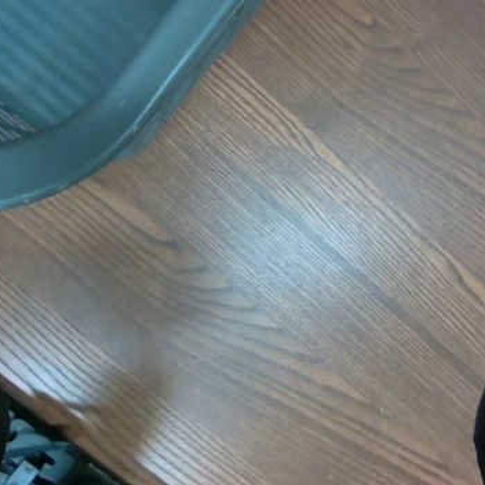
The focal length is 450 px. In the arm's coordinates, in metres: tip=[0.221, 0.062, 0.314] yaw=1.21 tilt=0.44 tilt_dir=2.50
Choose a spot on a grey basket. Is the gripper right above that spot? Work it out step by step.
Grey basket: pixel (7, 77)
Going straight down, the gripper lands at: (187, 273)
Offset right in the picture ≈ -0.158 m
Offset up in the picture ≈ 0.172 m
Picture right, in the arm's axes = (cos(yaw), sin(yaw)) = (cos(1.21), sin(1.21)) = (0.353, 0.936)
Picture up, in the arm's axes = (-sin(yaw), cos(yaw)) = (-0.936, 0.353)
Move = offset right × picture right + offset up × picture up = -0.158 × (0.353, 0.936) + 0.172 × (-0.936, 0.353) = (-0.217, -0.087) m
Goal = tip + move = (0.221, 0.062) + (-0.217, -0.087) = (0.004, -0.025) m
Length of the move = √((-0.217)² + (-0.087)²) = 0.234 m
Lined up (within 0.02 m)? 0.234 ≥ 0.02, so no
